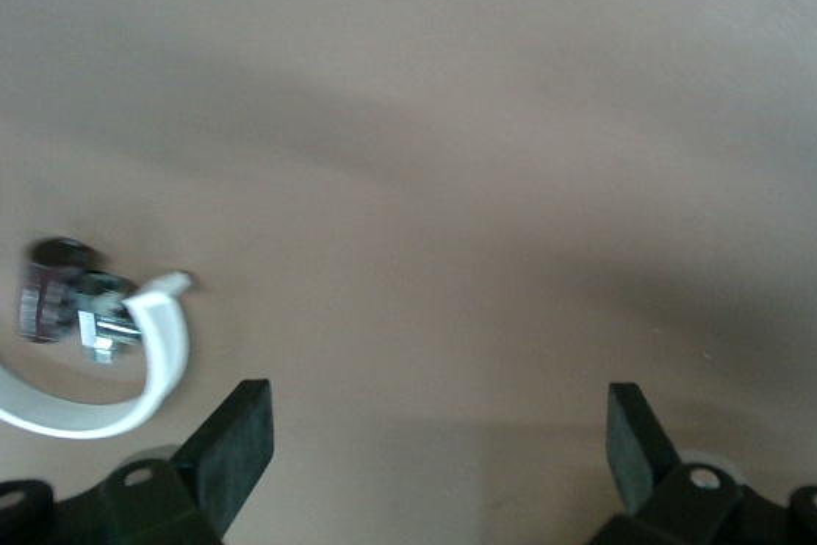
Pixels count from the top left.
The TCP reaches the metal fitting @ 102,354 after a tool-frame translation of 22.8 centimetres left, 5.4 centimetres down and 19.1 centimetres forward.
